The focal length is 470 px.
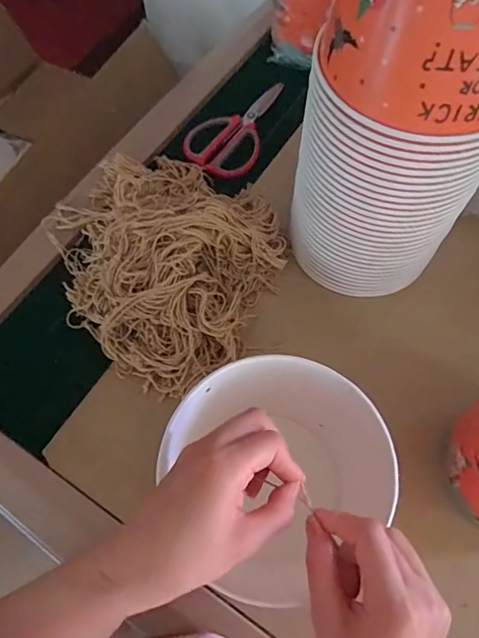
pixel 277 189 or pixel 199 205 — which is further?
pixel 277 189

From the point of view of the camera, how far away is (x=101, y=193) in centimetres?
57.6

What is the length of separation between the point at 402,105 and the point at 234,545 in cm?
29.3

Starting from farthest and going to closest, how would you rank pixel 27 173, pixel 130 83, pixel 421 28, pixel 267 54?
pixel 130 83 → pixel 27 173 → pixel 267 54 → pixel 421 28

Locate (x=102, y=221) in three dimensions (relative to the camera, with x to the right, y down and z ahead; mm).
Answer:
(-164, -117, 556)

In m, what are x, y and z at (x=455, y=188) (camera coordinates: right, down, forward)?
(0.192, -0.116, 0.413)

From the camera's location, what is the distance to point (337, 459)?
1.410 ft

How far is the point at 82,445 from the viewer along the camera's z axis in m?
0.480

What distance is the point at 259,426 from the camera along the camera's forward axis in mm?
292

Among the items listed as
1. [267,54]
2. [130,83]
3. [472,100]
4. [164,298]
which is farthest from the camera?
[130,83]

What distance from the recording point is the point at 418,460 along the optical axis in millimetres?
583

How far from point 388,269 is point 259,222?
150 millimetres

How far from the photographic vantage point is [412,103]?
302 millimetres

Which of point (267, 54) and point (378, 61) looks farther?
point (267, 54)

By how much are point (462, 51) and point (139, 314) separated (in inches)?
13.27

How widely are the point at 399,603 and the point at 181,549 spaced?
0.116m

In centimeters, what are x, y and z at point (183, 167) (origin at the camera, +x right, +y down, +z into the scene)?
(-7.0, -19.2, 58.8)

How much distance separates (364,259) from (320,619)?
33.8 cm

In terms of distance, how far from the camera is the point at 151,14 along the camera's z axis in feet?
3.773

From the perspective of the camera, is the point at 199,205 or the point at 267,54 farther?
the point at 267,54

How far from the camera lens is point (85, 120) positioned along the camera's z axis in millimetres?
815

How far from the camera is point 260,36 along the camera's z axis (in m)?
0.713

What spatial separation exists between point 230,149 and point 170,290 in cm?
25.9
